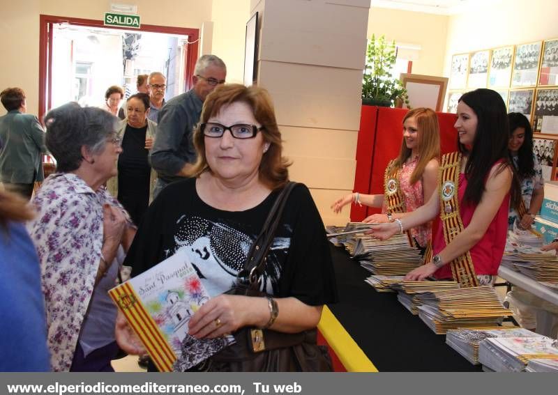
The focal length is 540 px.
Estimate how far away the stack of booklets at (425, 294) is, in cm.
205.1
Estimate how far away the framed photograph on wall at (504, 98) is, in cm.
812.5
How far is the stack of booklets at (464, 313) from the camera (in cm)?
187.1
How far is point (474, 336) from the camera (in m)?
1.686
